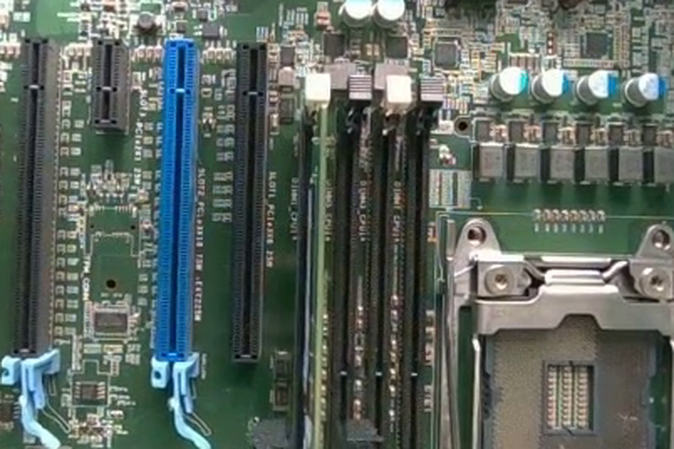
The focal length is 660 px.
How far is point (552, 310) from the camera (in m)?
0.19
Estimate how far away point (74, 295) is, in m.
0.19
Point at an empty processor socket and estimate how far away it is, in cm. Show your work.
Pixel: (577, 372)
Edges: (490, 399), (646, 404)
Size in pixels = √((646 − 490)² + (404 − 399)²) = 156 px
Physical size ≈ 4.7 cm
Depth = focal length × physical size / size in pixels = 660 × 4.7 / 156 = 19.9 cm
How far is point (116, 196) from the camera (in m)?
0.19
